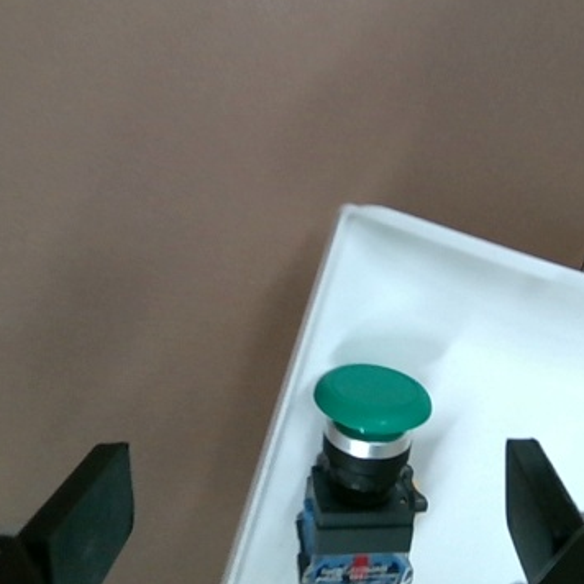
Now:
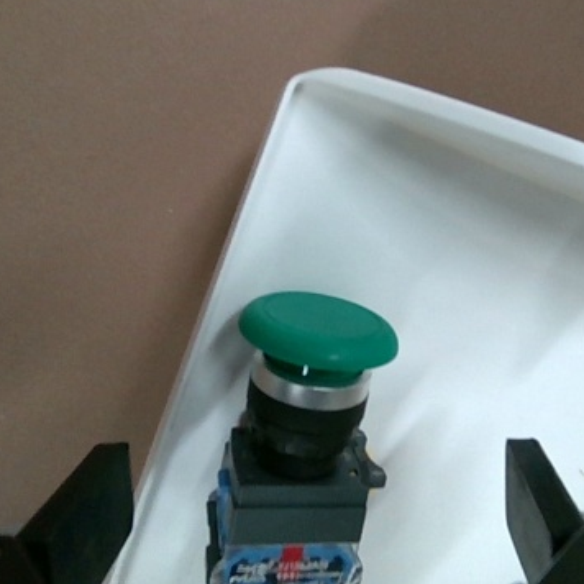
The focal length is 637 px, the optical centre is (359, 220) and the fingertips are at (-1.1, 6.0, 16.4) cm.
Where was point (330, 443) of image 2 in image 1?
[384, 480]
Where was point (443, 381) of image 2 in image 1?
[475, 422]
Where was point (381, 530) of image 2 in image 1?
[429, 539]
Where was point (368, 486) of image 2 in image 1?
[414, 511]
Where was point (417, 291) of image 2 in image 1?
[447, 359]
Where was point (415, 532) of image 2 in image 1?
[457, 540]
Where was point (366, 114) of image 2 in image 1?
[403, 233]
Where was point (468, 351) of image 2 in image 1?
[491, 401]
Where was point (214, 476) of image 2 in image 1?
[300, 502]
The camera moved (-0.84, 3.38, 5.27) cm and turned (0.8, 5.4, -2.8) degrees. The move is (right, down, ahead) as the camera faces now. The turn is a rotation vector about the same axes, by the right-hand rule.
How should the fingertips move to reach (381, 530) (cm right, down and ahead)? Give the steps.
Same point in image 1: (429, 539)
Lens distortion: small
With the camera's turn undone = (429, 539) rotated by (-0.8, -5.4, 2.8) degrees = (353, 550)
Shift in x = 353 - 381 = -28 px
Pixels from centre = 353 - 359 = -6 px
Depth = (focal length * move right - pixels from centre * move ahead) / shift = (637 * (-0.84) - (-6) * 5.27) / (-28) = (-535.08 - (-31.62)) / (-28) = -503.46 / (-28) = 18.0 cm
Right of the camera = (x - centre x) * depth / focal length = (381 - 359) * 18.0 / 637 = 0.6 cm
Down from the camera = (y - centre y) * depth / focal length = (530 - 220) * 18.0 / 637 = 8.8 cm
From the fingertips = (right, down, depth) - fingertips = (0.6, 8.8, 18.0) - (-1.1, 6.0, 16.4) = (1.7, 2.8, 1.6) cm
Would the fingertips close on that exact spot? no
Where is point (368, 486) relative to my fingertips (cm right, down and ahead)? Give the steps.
Same point in image 1: (414, 511)
Lens distortion: small
With the camera's turn undone = (414, 511) rotated by (-0.8, -5.4, 2.8) degrees = (339, 522)
Shift in y = 522 - 486 = 36 px
Pixels from centre = 522 - 220 = 302 px
Depth = (focal length * move down - pixels from centre * move ahead) / shift = (637 * 3.38 - 302 * 5.27) / 36 = (2153.06 - 1591.54) / 36 = 561.52 / 36 = 15.6 cm
Right of the camera = (x - centre x) * depth / focal length = (368 - 359) * 15.6 / 637 = 0.2 cm
Down from the camera = (y - centre y) * depth / focal length = (486 - 220) * 15.6 / 637 = 6.5 cm
From the fingertips = (right, down, depth) - fingertips = (0.2, 6.5, 15.6) - (-1.1, 6.0, 16.4) = (1.3, 0.5, -0.8) cm
Would the fingertips close on that exact spot? yes
